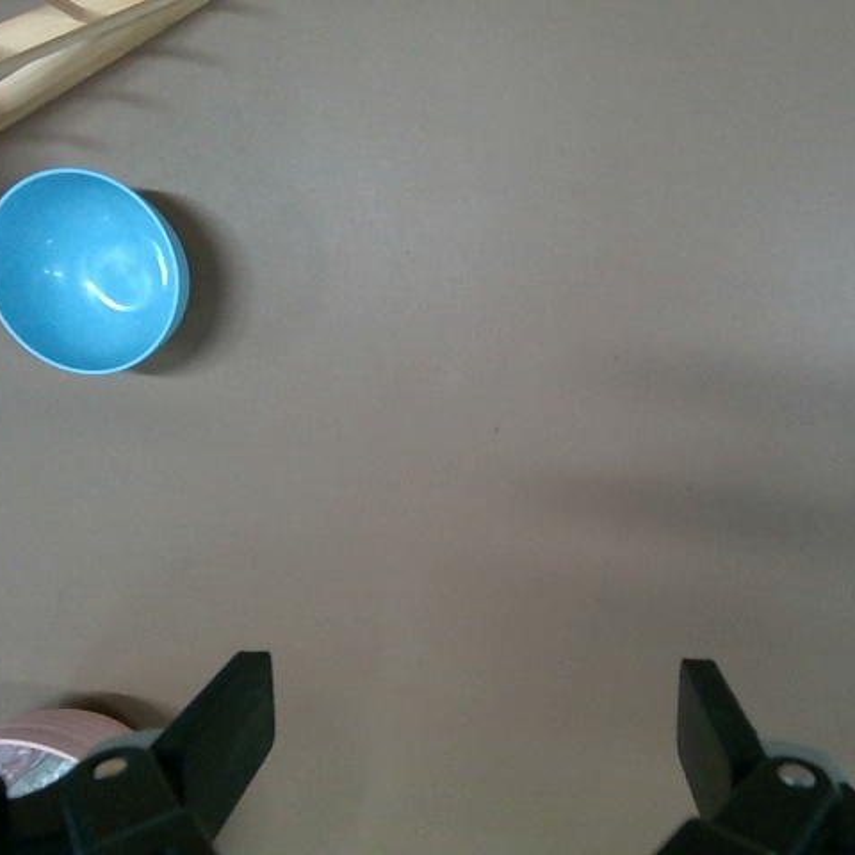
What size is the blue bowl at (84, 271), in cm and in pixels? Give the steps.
Real span: about 13.0 cm
Edge pixels: (15, 337), (148, 204)
Span in pixels = sqrt((148 - 15)^2 + (337 - 204)^2) = 188 px
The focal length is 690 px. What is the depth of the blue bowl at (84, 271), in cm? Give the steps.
Distance from the camera = focal length * real span / span in pixels = 690 * 13.0 / 188 = 47.7 cm
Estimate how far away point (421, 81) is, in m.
0.48
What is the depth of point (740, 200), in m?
0.49
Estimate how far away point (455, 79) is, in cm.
47.9
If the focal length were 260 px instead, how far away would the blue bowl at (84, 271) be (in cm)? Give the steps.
Distance from the camera = focal length * real span / span in pixels = 260 * 13.0 / 188 = 18.0 cm
